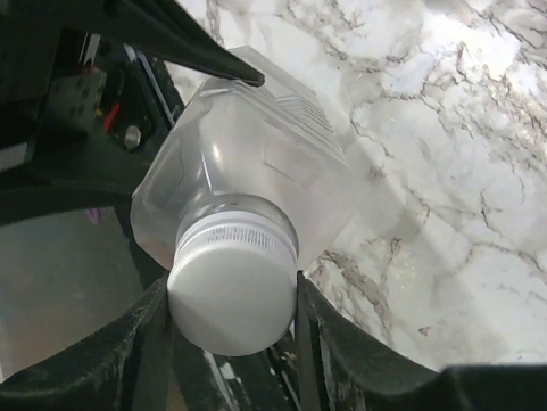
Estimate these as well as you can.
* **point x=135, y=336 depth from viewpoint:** 9.6 centimetres
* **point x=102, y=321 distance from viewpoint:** 55.7 centimetres
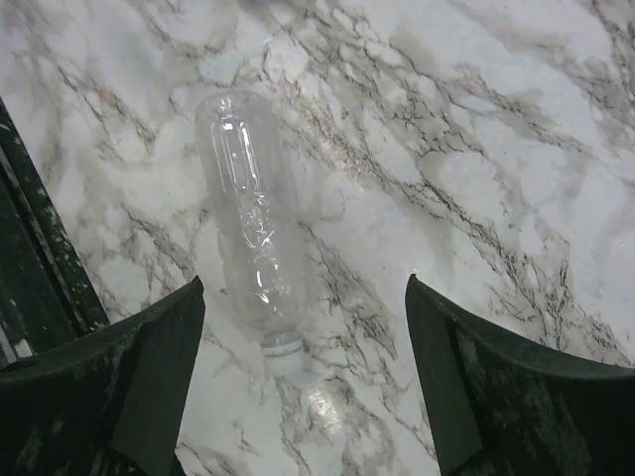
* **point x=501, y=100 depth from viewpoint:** 31.9 centimetres
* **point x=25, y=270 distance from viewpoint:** 36.5 centimetres
